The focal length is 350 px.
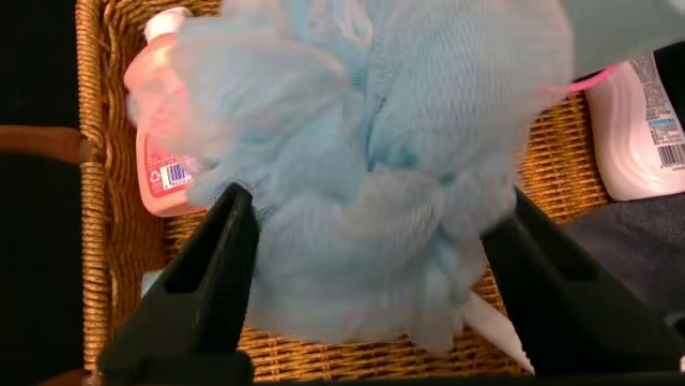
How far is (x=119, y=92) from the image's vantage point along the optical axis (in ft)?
0.612

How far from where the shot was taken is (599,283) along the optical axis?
0.072 metres

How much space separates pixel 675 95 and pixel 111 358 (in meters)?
0.301

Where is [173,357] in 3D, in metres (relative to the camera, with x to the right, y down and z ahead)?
(-0.028, 0.029, 0.060)

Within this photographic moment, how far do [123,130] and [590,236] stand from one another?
0.282 m

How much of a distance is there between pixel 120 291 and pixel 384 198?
14.4cm

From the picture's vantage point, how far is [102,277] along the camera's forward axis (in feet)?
0.503

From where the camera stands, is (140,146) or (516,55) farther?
(140,146)

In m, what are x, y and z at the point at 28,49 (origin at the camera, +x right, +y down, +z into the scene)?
(-0.219, -0.101, 0.244)

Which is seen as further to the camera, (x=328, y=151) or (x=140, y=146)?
(x=140, y=146)

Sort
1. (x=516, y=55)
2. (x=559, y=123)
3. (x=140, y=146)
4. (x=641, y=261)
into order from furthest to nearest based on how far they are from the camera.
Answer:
(x=559, y=123), (x=641, y=261), (x=140, y=146), (x=516, y=55)

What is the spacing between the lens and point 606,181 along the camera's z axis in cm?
21.9

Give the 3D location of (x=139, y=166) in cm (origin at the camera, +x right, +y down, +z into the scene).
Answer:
(-10.2, -1.3, 17.9)

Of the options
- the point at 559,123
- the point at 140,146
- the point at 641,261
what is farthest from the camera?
the point at 559,123

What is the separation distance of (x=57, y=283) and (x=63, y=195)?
0.187ft

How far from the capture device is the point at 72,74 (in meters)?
0.240

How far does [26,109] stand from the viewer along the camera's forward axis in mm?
237

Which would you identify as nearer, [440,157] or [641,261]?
[440,157]

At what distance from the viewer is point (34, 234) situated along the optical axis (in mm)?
224

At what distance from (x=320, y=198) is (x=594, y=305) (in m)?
0.063

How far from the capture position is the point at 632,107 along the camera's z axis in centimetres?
20.7

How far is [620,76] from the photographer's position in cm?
21.0

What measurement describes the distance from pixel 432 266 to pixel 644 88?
0.681 feet
